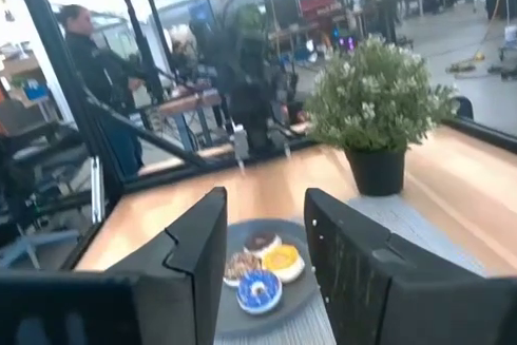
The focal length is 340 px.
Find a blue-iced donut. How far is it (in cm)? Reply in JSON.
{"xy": [260, 287], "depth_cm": 37.2}
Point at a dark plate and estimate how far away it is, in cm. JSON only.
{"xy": [236, 323], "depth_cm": 34.9}
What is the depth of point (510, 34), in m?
3.41
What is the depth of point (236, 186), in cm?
69.0
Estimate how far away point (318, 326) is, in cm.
32.3
